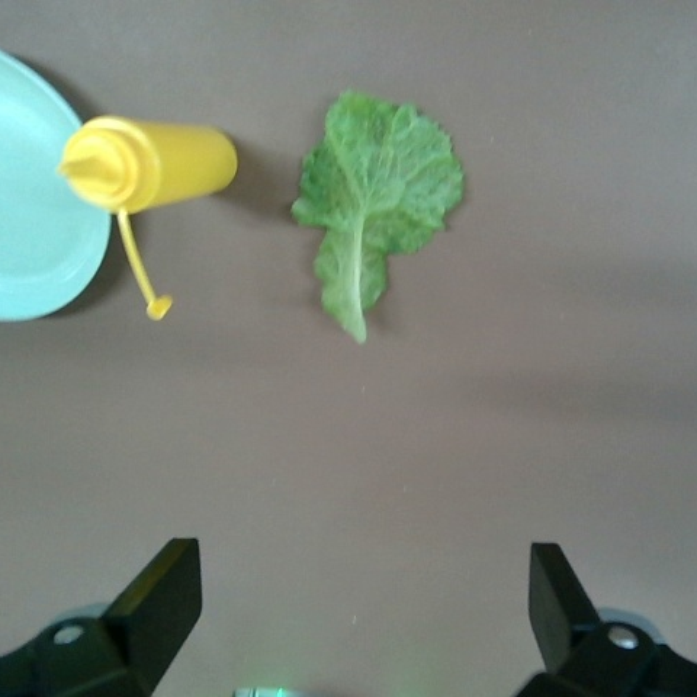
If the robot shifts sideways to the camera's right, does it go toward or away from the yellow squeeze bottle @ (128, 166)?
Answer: away from
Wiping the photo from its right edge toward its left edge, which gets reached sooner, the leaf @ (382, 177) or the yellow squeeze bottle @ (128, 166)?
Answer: the leaf
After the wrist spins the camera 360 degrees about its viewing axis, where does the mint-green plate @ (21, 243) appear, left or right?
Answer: left
